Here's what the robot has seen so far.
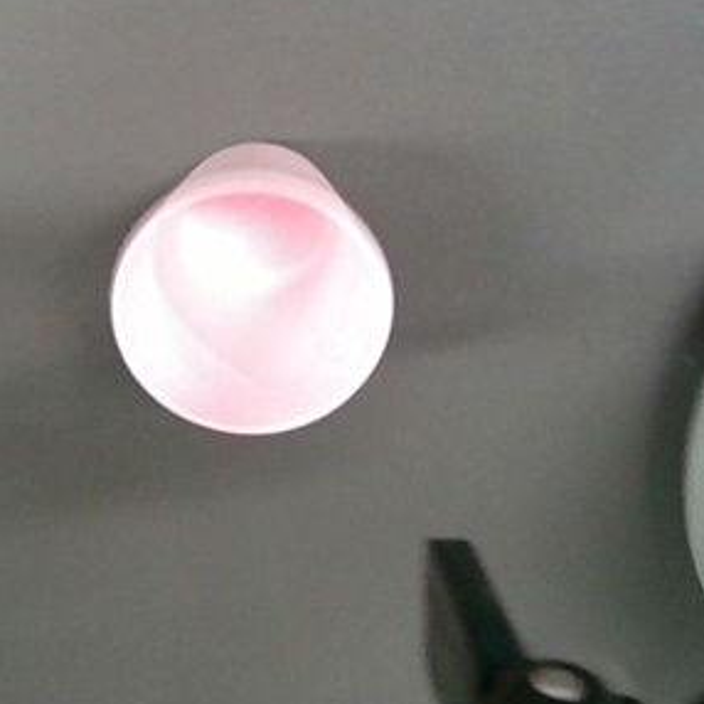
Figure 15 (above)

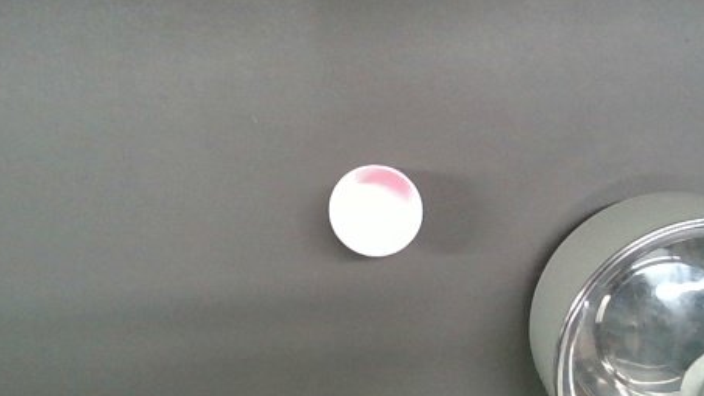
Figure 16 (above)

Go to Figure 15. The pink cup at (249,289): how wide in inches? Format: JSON {"result_in": 2.9}
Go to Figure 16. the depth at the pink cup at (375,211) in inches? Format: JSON {"result_in": 20.9}
